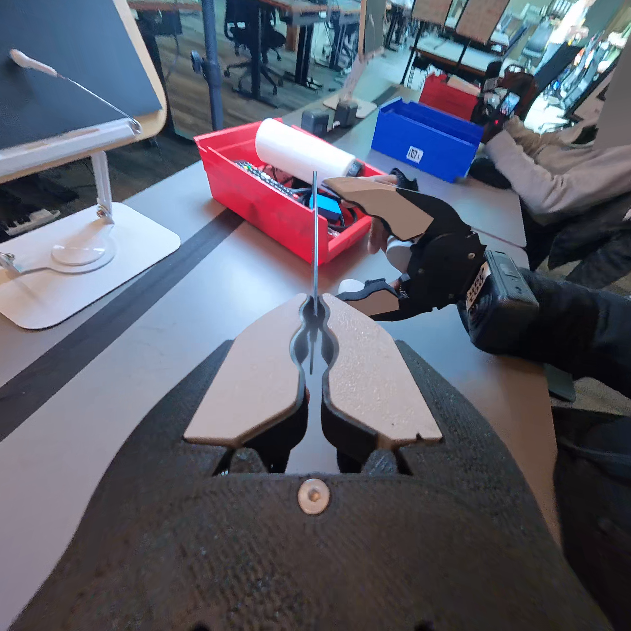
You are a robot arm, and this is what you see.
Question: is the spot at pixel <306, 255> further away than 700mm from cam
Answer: no

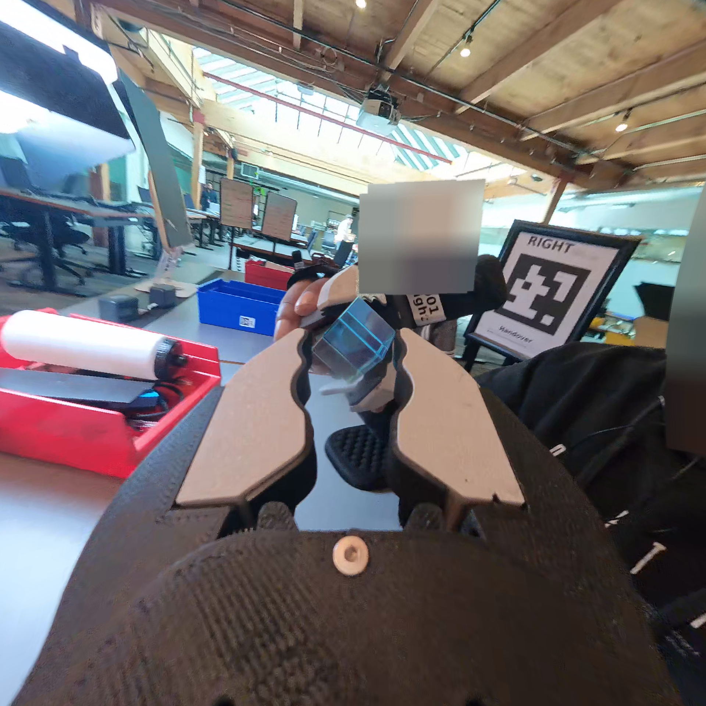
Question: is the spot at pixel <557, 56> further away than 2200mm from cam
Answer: yes

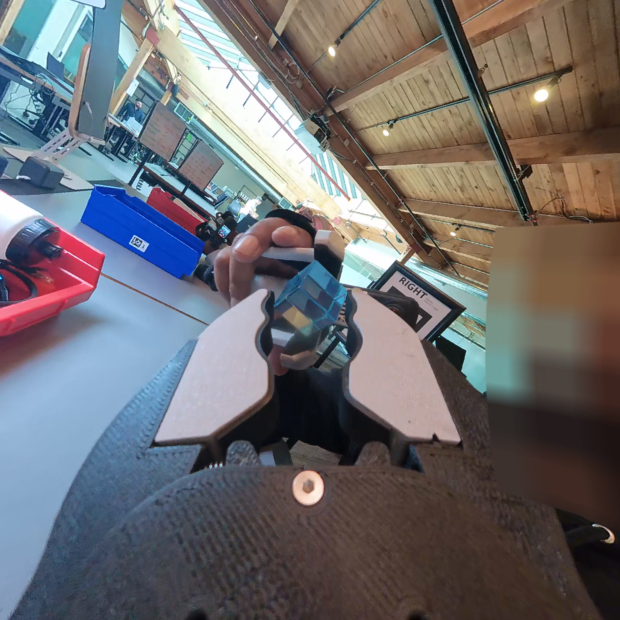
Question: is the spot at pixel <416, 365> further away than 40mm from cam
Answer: yes

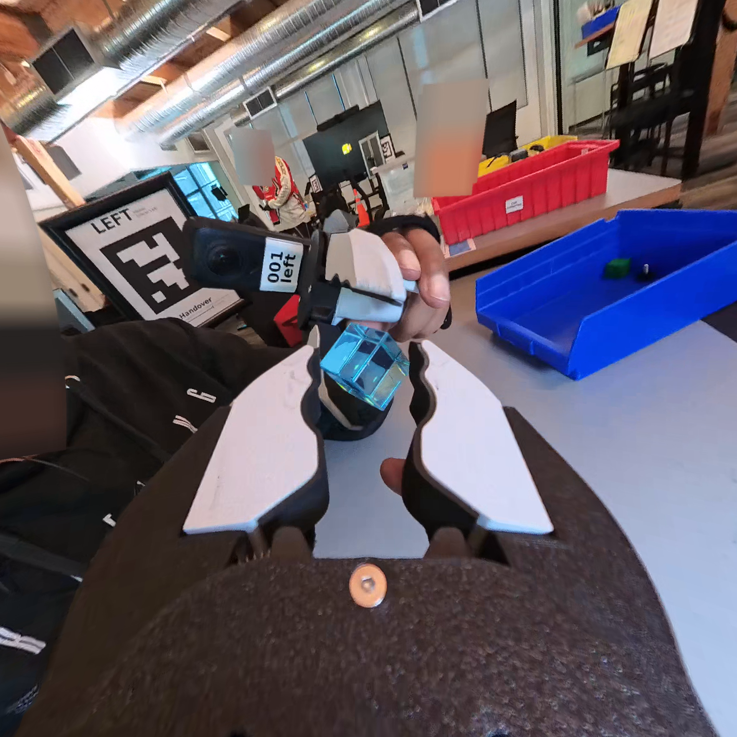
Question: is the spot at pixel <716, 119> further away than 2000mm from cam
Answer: yes

